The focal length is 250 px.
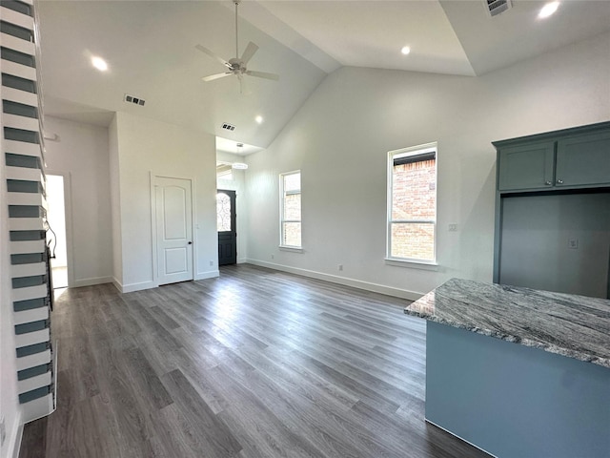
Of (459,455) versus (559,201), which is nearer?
(459,455)

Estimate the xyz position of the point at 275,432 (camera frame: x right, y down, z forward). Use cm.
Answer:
(-19, 132, 164)

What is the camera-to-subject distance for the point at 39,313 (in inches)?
68.7

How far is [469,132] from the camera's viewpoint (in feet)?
11.7

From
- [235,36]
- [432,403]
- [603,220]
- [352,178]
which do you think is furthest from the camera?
[352,178]

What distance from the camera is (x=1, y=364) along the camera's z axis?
1.35 metres

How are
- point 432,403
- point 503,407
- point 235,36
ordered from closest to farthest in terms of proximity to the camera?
1. point 503,407
2. point 432,403
3. point 235,36

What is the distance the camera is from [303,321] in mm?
3379

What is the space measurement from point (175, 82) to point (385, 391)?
5.34 meters

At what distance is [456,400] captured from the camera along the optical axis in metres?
1.56

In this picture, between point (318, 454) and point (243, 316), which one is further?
point (243, 316)

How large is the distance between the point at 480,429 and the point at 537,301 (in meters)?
0.86

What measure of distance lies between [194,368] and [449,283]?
2.38m

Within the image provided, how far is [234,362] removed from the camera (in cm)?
243

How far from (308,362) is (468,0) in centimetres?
352

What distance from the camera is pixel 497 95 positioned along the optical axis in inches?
131

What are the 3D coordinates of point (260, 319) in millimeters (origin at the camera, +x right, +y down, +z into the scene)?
(-605, 1229, 3445)

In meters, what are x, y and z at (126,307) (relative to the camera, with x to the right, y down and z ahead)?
(-2.77, 1.22, 3.91)

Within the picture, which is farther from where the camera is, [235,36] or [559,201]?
[235,36]

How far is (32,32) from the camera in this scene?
5.51ft

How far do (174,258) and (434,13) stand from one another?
5606mm

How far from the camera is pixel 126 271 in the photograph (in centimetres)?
471

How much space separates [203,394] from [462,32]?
4.15 m
